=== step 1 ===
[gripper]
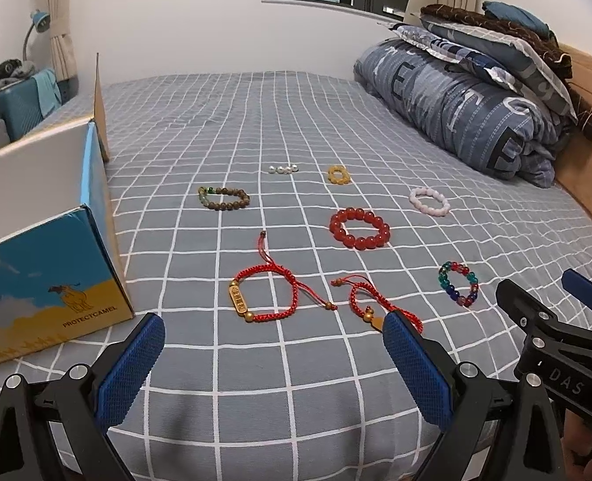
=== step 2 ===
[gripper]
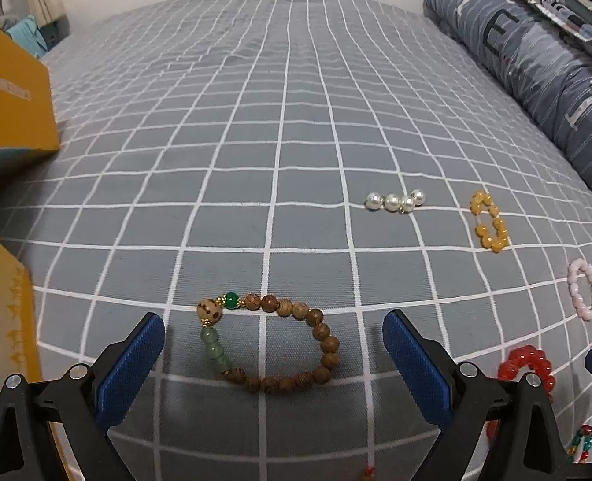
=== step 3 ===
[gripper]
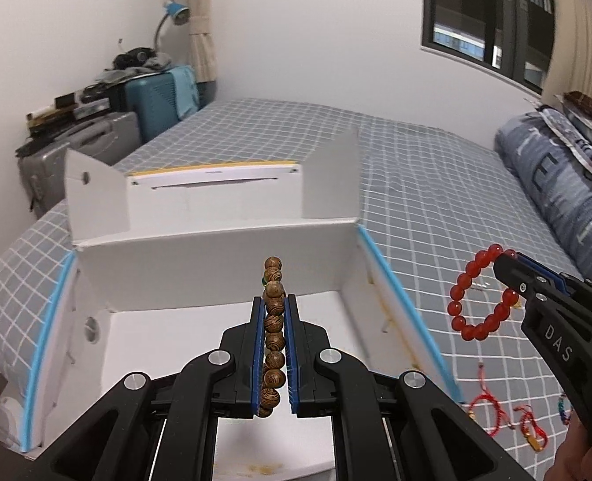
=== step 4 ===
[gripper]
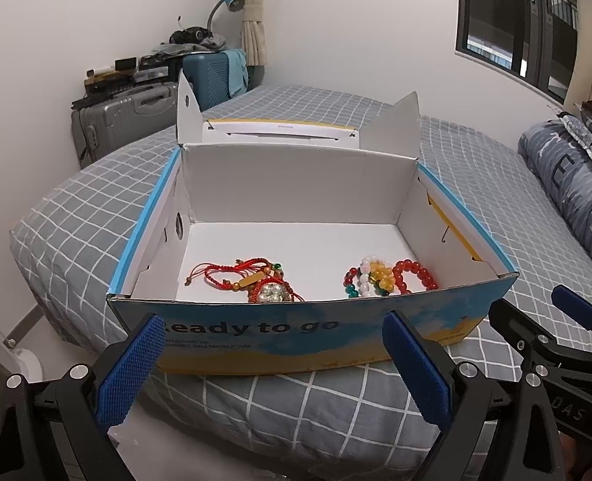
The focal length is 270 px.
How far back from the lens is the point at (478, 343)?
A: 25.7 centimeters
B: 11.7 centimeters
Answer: A: 25.7 centimeters
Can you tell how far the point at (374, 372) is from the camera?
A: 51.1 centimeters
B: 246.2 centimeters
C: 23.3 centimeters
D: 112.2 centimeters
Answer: C: 23.3 centimeters
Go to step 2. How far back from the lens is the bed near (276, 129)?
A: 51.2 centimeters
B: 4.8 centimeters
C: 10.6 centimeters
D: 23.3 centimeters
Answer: D: 23.3 centimeters
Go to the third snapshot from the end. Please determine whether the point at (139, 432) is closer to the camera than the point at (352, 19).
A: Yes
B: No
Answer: A: Yes
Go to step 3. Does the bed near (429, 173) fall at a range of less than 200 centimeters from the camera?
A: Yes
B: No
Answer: A: Yes
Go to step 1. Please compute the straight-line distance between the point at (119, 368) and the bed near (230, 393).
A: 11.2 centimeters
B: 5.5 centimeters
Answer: A: 11.2 centimeters
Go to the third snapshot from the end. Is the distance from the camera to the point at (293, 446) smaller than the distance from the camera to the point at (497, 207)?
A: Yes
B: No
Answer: A: Yes
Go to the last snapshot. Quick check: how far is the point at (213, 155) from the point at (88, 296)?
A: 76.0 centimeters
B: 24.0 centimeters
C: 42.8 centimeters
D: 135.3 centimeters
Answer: B: 24.0 centimeters
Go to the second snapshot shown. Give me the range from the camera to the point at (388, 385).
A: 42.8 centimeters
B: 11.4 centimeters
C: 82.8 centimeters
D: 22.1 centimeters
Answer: B: 11.4 centimeters
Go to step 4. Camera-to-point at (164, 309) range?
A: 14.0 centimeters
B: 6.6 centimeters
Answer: A: 14.0 centimeters
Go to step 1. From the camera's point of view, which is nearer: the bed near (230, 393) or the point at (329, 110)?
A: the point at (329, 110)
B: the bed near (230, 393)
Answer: B: the bed near (230, 393)
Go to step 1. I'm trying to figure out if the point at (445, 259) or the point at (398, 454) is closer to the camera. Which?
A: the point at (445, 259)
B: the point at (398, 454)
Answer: B: the point at (398, 454)
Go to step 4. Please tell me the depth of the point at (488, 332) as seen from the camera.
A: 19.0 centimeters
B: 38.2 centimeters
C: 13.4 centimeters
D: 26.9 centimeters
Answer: D: 26.9 centimeters
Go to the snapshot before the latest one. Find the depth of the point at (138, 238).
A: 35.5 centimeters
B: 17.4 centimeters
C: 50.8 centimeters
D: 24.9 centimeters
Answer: D: 24.9 centimeters
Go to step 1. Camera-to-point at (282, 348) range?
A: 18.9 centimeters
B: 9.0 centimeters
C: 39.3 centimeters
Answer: A: 18.9 centimeters
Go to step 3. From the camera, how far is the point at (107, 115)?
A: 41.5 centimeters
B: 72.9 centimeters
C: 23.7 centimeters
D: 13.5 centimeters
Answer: B: 72.9 centimeters
